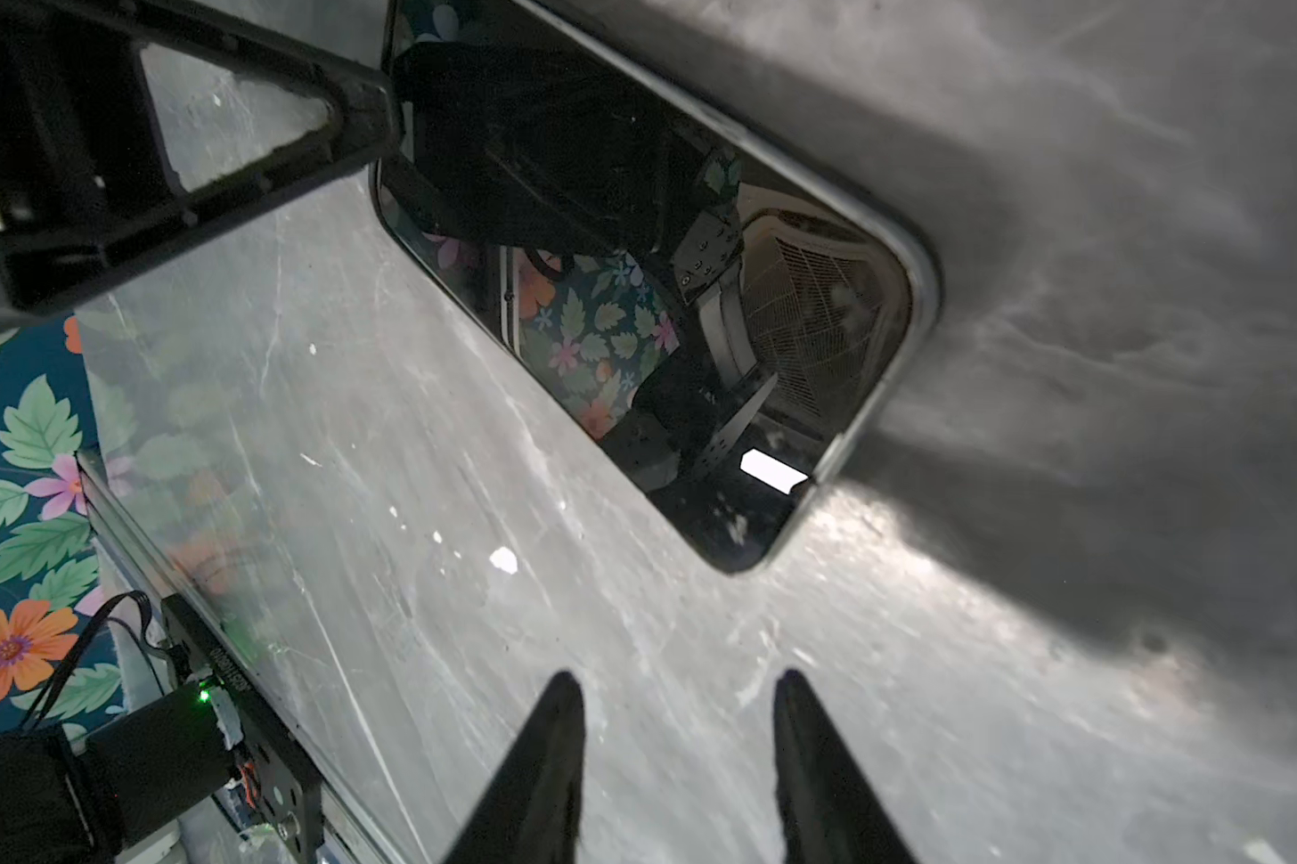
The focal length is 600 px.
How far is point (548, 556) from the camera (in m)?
0.179
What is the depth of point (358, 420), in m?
0.231
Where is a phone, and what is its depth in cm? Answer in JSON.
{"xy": [712, 300], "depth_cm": 11.5}
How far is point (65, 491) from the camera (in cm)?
53.7
